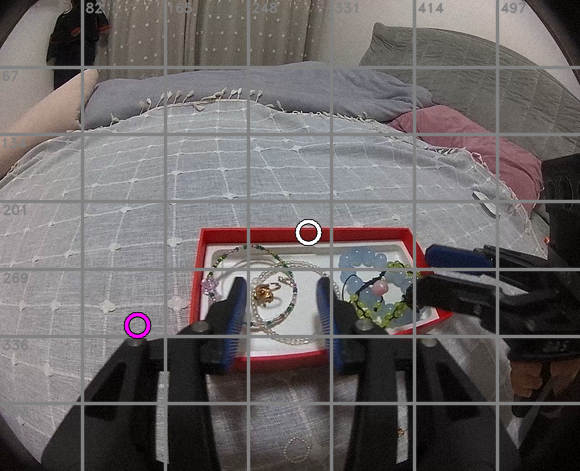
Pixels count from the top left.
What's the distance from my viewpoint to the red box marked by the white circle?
about 16.7 cm
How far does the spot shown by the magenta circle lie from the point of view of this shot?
about 14.1 cm
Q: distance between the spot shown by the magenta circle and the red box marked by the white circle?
about 15.9 cm
